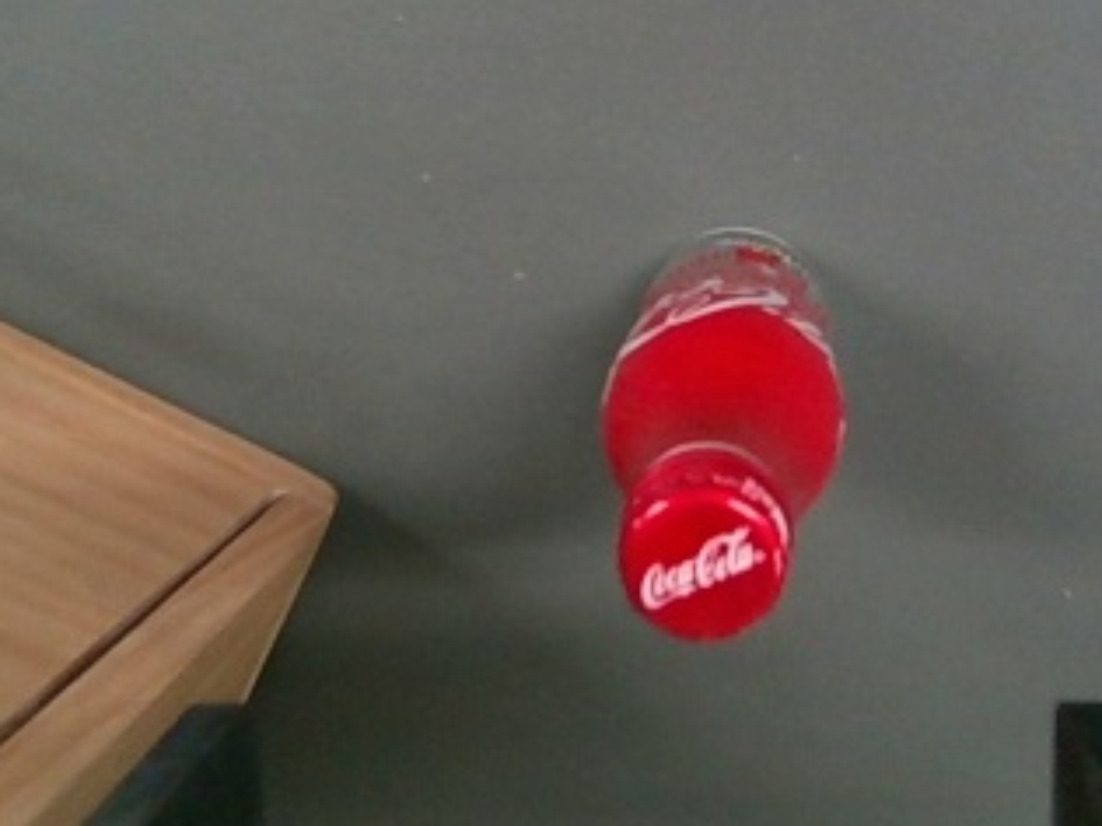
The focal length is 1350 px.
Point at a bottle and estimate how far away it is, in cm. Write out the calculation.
Position in the image: (722, 404)
Endpoints: (603, 434), (841, 434)
Apparent span = 841 - 603 = 238 px
Real span ~ 4.9 cm
Depth = focal length * real span / apparent span = 1350 * 4.9 / 238 = 27.8 cm
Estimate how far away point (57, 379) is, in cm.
37.7
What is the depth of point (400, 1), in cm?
37.9
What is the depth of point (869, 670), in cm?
41.3
